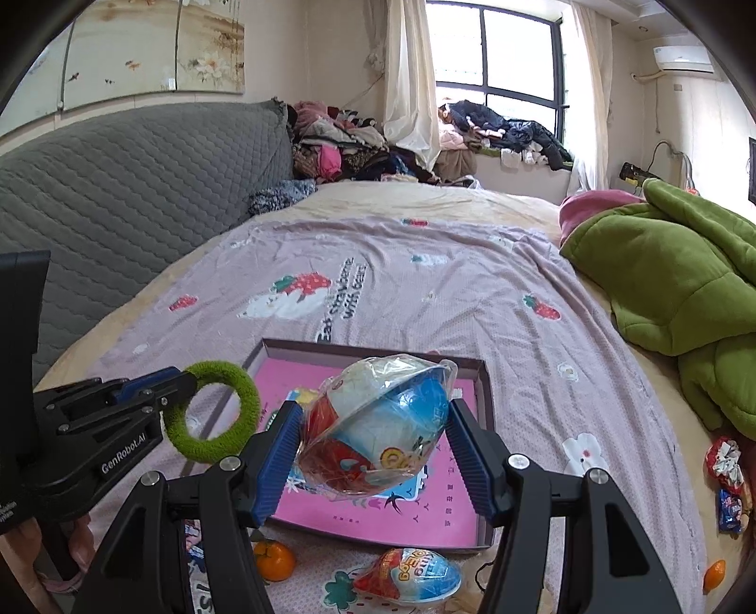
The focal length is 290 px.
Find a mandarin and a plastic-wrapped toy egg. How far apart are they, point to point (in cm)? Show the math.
Mandarin: at (277, 558), depth ≈ 17.2 cm
Plastic-wrapped toy egg: at (378, 430), depth ≈ 9.5 cm
Offset across the image ≈ 17.1 cm
Depth offset = 17.2 − 9.5 = 7.7 cm
Total distance = √(offset across the image² + depth offset²) = √(17.1² + 7.7²) = 18.8 cm
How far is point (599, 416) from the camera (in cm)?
27.6
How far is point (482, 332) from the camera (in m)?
0.419
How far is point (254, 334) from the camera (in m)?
0.430
